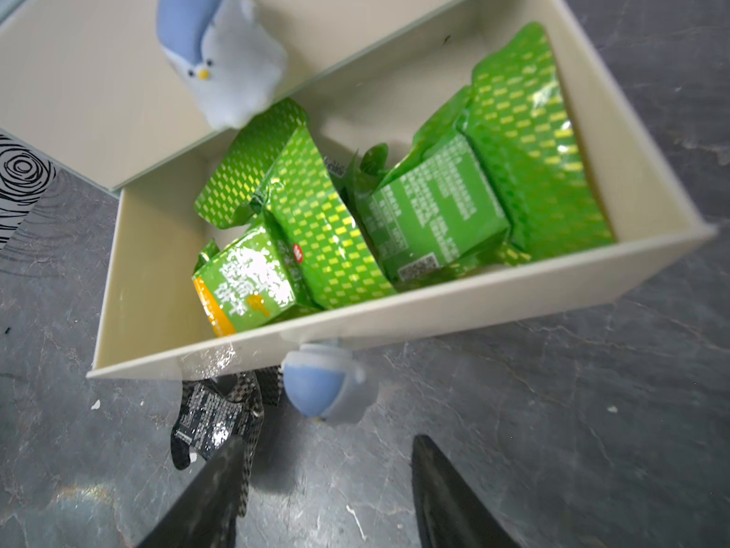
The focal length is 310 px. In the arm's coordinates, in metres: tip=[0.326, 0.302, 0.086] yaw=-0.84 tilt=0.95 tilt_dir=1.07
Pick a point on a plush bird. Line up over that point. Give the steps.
Plush bird: at (227, 58)
Where the gripper would land: (392, 433)
Gap right in the image ≈ 0.002 m
Gap up in the image ≈ 0.082 m
Image right, in the arm's axes = (cos(yaw), sin(yaw)) = (cos(-0.84), sin(-0.84)) = (0.667, -0.745)
Image up, in the arm's axes = (-sin(yaw), cos(yaw)) = (0.745, 0.667)
Move = gap right × image right + gap up × image up = 0.002 × (0.667, -0.745) + 0.082 × (0.745, 0.667) = (0.062, 0.053) m
Target = tip + move = (0.326, 0.302) + (0.062, 0.053) = (0.388, 0.355) m
Length of the move = √(0.062² + 0.053²) = 0.082 m
Lined up before moving (within 0.02 m)? 0.082 ≥ 0.02, so no
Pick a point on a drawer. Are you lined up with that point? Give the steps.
Drawer: at (369, 104)
Where the gripper would land: (392, 433)
Gap right in the image ≈ 0.017 m, ignoring height (the point only appears left of the landing spot because of the viewpoint)
Gap up in the image ≈ 0.133 m
Image right, in the arm's axes = (cos(yaw), sin(yaw)) = (cos(-0.84), sin(-0.84)) = (0.667, -0.745)
Image up, in the arm's axes = (-sin(yaw), cos(yaw)) = (0.745, 0.667)
Move = gap right × image right + gap up × image up = 0.017 × (0.667, -0.745) + 0.133 × (0.745, 0.667) = (0.110, 0.076) m
Target = tip + move = (0.326, 0.302) + (0.110, 0.076) = (0.436, 0.378) m
Length of the move = √(0.110² + 0.076²) = 0.134 m
Lined up (within 0.02 m)? 0.134 ≥ 0.02, so no
